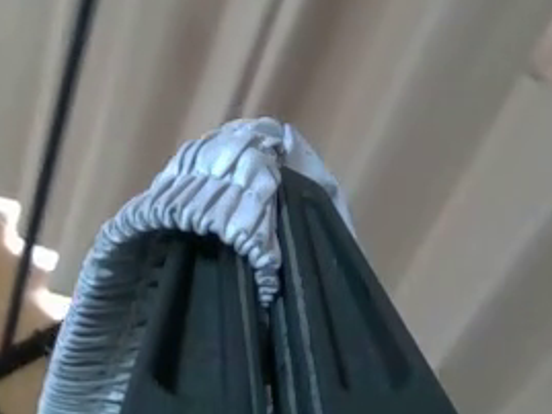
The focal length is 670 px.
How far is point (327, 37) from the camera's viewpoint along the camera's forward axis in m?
0.719

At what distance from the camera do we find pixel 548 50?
62.3 centimetres

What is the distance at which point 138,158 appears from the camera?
889 millimetres

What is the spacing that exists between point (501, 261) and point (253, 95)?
0.320 metres

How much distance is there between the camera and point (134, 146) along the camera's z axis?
34.56 inches

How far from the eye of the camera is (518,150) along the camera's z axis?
0.675 metres

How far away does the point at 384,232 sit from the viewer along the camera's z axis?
29.36 inches

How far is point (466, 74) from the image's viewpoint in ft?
2.095

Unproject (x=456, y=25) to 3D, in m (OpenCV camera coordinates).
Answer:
(0.163, -0.166, 0.636)

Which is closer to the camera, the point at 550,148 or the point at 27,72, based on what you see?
the point at 550,148

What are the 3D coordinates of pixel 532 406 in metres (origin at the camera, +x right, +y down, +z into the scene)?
(0.280, 0.221, 0.769)

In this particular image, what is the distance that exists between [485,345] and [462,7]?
36.9 cm

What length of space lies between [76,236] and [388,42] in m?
0.572

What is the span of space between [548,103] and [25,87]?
712 millimetres

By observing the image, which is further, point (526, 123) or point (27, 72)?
point (27, 72)

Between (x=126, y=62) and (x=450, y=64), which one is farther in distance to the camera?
(x=126, y=62)

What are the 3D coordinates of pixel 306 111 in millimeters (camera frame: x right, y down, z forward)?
(32, -107, 764)

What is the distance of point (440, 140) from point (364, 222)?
126 mm

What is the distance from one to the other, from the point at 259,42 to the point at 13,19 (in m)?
0.398

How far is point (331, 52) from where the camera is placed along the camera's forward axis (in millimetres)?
727

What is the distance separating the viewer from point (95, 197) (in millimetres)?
956
